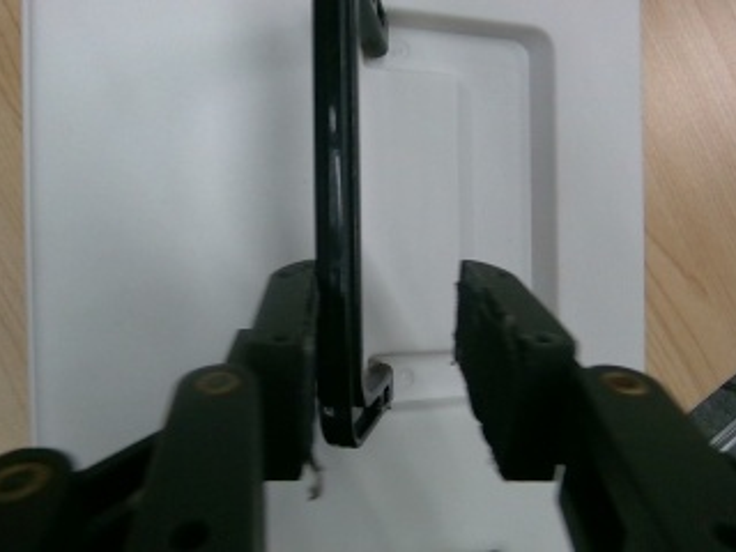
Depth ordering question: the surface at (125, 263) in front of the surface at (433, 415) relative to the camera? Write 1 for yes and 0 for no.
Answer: 1
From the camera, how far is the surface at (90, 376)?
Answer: 0.117 metres.
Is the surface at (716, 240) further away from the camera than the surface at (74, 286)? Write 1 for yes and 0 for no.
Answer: 1
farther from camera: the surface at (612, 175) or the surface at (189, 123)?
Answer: The surface at (612, 175).
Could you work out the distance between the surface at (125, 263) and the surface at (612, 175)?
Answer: 0.144 metres.
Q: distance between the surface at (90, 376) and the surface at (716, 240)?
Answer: 0.225 metres.
